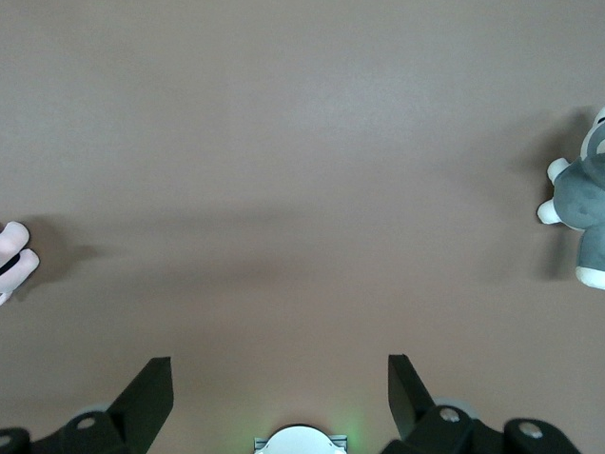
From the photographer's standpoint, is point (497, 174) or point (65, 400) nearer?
point (497, 174)

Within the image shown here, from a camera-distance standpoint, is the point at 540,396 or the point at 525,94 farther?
the point at 540,396

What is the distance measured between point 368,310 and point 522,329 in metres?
0.291

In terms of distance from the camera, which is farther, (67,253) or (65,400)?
(65,400)

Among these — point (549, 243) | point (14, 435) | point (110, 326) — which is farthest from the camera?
point (110, 326)

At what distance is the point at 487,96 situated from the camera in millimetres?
595

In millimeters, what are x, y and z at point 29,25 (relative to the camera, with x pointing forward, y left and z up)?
(586, 436, 321)

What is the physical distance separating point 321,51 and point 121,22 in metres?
0.321

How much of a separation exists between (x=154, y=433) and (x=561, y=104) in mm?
720

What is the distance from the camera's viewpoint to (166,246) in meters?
0.656

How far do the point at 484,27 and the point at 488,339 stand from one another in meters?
0.540

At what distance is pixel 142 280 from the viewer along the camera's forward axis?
670mm

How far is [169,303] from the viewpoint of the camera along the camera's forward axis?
0.678m

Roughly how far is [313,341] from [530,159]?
49.5 centimetres

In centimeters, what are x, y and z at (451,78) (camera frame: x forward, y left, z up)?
(59.0, -24.1, 24.0)

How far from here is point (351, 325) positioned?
2.234 ft

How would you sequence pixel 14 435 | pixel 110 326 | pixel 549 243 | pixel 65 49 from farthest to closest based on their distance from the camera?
pixel 110 326
pixel 549 243
pixel 65 49
pixel 14 435

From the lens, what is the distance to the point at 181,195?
63.7 centimetres

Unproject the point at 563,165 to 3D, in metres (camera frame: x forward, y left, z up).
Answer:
(0.591, -0.425, 0.101)

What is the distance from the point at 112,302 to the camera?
68.0 cm

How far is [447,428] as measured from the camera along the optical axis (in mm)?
98

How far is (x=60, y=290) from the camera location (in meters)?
0.677

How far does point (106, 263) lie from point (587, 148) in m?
0.794
